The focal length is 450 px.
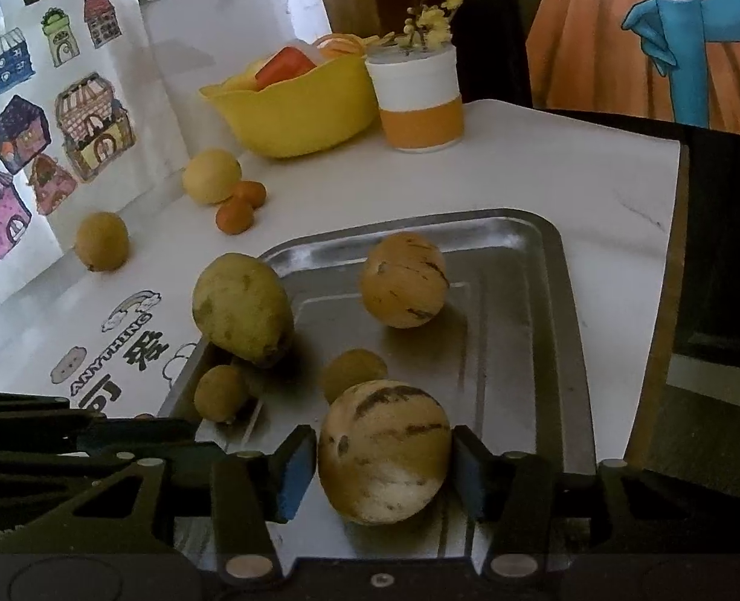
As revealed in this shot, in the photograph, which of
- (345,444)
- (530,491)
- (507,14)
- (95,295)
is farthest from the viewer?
(507,14)

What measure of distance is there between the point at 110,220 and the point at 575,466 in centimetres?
43.2

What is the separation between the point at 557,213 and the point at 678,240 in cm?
8.7

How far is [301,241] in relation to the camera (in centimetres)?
30.6

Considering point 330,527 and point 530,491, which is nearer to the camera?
point 530,491

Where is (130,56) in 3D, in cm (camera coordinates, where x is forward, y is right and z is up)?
(38.6, -25.8, 26.7)

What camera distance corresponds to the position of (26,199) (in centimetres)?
33.1

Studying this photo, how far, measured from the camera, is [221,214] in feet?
1.20

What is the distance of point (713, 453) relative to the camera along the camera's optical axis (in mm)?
664

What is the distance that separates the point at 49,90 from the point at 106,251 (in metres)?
0.18

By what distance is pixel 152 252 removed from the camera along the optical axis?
400mm

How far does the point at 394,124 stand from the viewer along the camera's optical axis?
39.9cm

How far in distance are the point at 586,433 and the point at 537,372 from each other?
46 mm

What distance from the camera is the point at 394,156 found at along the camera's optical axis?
0.41 metres

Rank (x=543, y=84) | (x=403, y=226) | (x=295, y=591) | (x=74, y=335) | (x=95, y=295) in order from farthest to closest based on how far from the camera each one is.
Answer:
(x=543, y=84) > (x=95, y=295) > (x=74, y=335) > (x=403, y=226) > (x=295, y=591)

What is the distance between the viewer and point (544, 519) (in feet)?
0.21

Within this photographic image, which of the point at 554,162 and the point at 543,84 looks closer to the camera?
the point at 554,162

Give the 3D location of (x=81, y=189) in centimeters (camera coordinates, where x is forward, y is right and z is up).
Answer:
(37.9, -29.0, 11.6)

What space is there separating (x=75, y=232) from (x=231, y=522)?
0.44 m

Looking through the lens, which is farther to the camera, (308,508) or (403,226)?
(403,226)

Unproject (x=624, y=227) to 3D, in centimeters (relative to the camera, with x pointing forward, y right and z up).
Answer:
(26.1, 16.6, 5.0)

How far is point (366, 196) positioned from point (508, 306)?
18.5cm

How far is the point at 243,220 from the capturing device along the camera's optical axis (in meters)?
0.37
